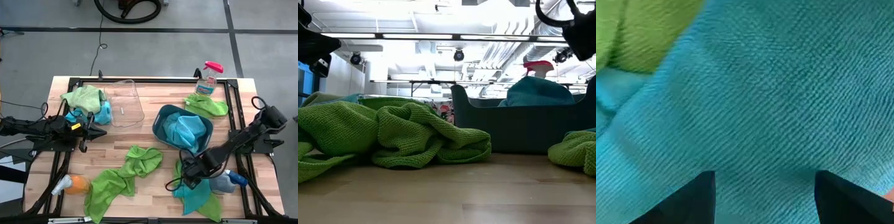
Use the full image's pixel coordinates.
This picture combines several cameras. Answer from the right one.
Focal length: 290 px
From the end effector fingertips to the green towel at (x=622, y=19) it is 9.3 cm.
